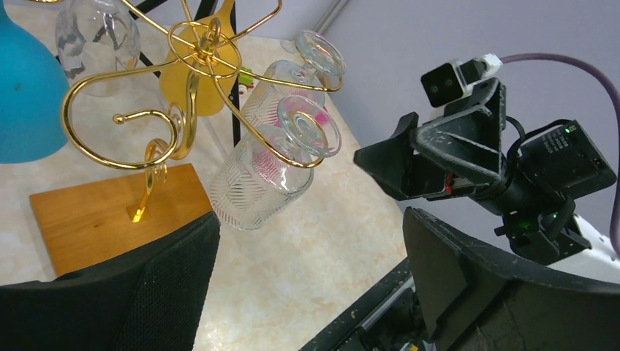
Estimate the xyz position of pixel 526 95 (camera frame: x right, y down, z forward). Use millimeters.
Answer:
(449, -171, 666)

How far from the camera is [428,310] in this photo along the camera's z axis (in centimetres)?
11.8

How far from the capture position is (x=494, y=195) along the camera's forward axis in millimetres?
320

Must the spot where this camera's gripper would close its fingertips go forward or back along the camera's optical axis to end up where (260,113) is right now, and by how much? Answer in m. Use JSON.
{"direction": "forward", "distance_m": 0.091}

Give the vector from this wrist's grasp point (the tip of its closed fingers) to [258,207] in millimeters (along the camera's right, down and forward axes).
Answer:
(-45, 6, 102)

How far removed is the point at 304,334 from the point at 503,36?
720 mm

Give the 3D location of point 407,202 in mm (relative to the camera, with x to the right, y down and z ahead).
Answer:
(261, 75, 891)

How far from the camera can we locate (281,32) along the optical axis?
911 mm

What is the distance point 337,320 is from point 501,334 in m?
0.55

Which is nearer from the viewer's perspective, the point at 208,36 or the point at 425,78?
the point at 208,36

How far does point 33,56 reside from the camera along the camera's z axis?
211 millimetres

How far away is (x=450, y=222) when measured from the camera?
84.0cm

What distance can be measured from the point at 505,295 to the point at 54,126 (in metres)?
0.29

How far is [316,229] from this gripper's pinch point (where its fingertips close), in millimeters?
507

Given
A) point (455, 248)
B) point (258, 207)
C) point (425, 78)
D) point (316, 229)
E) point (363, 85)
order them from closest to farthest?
point (455, 248), point (258, 207), point (425, 78), point (316, 229), point (363, 85)

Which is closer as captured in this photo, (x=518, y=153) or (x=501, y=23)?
(x=518, y=153)

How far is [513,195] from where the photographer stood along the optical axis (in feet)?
1.06

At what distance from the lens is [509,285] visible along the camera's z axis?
0.07 metres

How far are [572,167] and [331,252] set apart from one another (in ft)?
1.45

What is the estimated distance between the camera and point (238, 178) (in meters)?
0.24

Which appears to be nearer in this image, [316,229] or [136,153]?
[136,153]

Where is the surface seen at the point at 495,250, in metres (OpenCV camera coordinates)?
(0.054, 0.023, 0.095)

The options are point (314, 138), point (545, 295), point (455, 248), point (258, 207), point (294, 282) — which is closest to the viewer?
point (545, 295)

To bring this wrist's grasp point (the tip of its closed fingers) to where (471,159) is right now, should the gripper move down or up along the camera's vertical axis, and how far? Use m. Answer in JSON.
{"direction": "up", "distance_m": 0.032}

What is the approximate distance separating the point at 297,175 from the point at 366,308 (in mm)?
474

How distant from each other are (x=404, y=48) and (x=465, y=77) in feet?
1.79

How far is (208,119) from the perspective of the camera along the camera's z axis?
62.7cm
